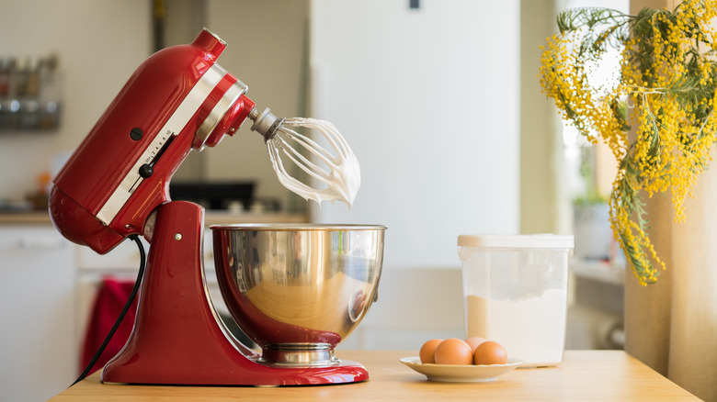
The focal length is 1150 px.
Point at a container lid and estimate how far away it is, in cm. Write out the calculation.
Pixel: (517, 241)
Endpoints: (458, 240), (574, 241)
Apparent size = sqrt((574 - 458)^2 + (241 - 240)^2) = 116 px
Real size: about 15.8 cm
Depth = focal length * real size / apparent size = 1150 * 15.8 / 116 = 156.6 cm
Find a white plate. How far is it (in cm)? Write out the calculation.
Pixel: (460, 370)
Endpoints: (399, 360), (522, 363)
Apparent size = sqrt((522 - 399)^2 + (363 - 360)^2) = 123 px
Real size: about 15.5 cm
Depth = focal length * real size / apparent size = 1150 * 15.5 / 123 = 144.9 cm
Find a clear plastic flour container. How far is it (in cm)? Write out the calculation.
Pixel: (517, 293)
Endpoints: (496, 235), (543, 365)
Apparent size = sqrt((543 - 496)^2 + (365 - 235)^2) = 138 px
Real size: about 19.0 cm
Depth = focal length * real size / apparent size = 1150 * 19.0 / 138 = 158.3 cm
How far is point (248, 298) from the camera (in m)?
1.432
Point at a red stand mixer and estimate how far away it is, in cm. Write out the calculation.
Pixel: (176, 230)
Endpoints: (116, 98), (306, 382)
Apparent size = sqrt((306 - 116)^2 + (382 - 98)^2) = 342 px
Real size: about 43.6 cm
Depth = focal length * real size / apparent size = 1150 * 43.6 / 342 = 146.6 cm
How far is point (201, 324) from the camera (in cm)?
146.0
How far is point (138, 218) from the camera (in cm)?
149.0
